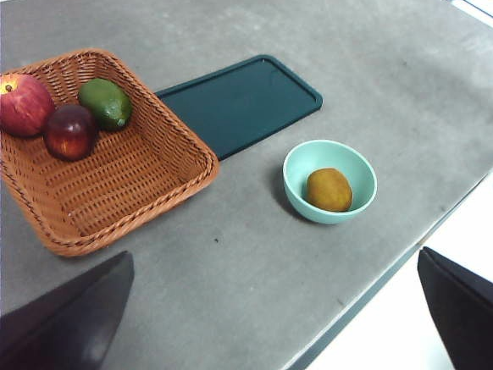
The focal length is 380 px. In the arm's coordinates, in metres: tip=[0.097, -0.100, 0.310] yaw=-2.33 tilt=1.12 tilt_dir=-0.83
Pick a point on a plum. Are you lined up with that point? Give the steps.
Plum: pixel (70, 131)
Where the gripper would land, going straight down: below the picture
Gap right in the picture ≈ -0.212 m
Gap up in the picture ≈ 0.279 m
Picture right, in the arm's axes = (cos(yaw), sin(yaw)) = (cos(-2.33), sin(-2.33)) = (-0.688, -0.725)
Picture up, in the arm's axes = (-sin(yaw), cos(yaw)) = (0.725, -0.688)
Move = gap right · picture right + gap up · picture up = -0.212 · (-0.688, -0.725) + 0.279 · (0.725, -0.688) = (0.348, -0.038) m
New position = tip + move = (0.097, -0.100) + (0.348, -0.038) = (0.445, -0.138) m
Distance to move = √(0.348² + (-0.038)²) = 0.350 m
Lined up (within 0.02 m)? 0.350 ≥ 0.02, so no
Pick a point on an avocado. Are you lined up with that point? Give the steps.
Avocado: pixel (106, 103)
Where the gripper would land, going straight down: below the picture
Gap right in the picture ≈ -0.189 m
Gap up in the picture ≈ 0.335 m
Picture right, in the arm's axes = (cos(yaw), sin(yaw)) = (cos(-2.33), sin(-2.33)) = (-0.688, -0.725)
Picture up, in the arm's axes = (-sin(yaw), cos(yaw)) = (0.725, -0.688)
Move = gap right · picture right + gap up · picture up = -0.189 · (-0.688, -0.725) + 0.335 · (0.725, -0.688) = (0.373, -0.093) m
New position = tip + move = (0.097, -0.100) + (0.373, -0.093) = (0.470, -0.193) m
Distance to move = √(0.373² + (-0.093)²) = 0.384 m
Lined up (within 0.02 m)? 0.384 ≥ 0.02, so no
